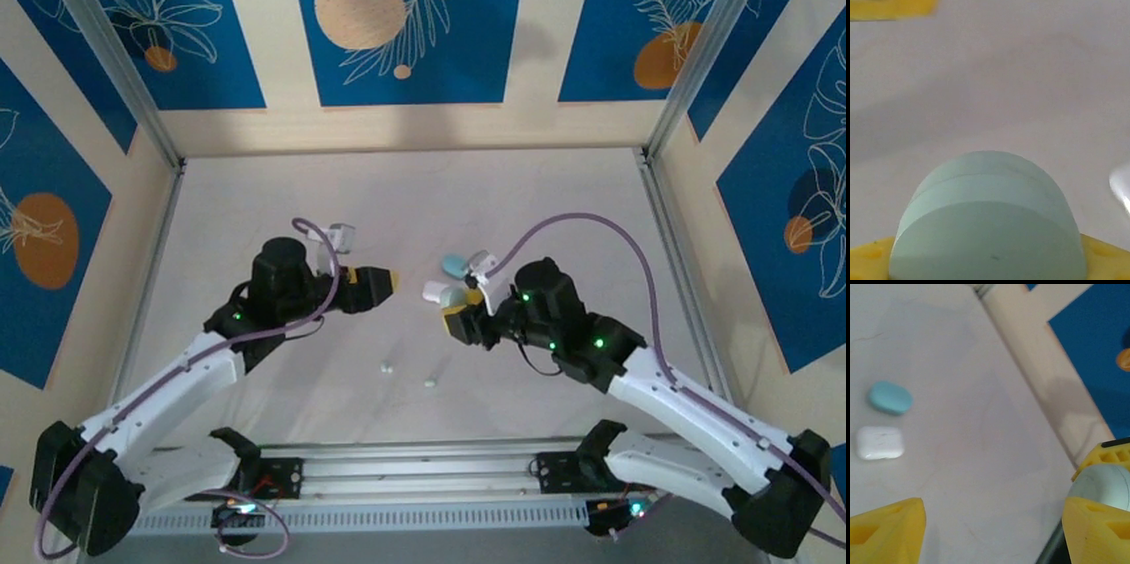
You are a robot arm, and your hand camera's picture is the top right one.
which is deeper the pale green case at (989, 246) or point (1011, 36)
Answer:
point (1011, 36)
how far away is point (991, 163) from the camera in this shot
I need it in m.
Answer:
roughly 0.077m
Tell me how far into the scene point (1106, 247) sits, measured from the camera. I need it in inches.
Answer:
roughly 3.3in
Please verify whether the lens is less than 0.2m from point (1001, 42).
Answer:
no
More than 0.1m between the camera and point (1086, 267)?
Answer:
no
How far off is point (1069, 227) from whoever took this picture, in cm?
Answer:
roughly 6.9cm
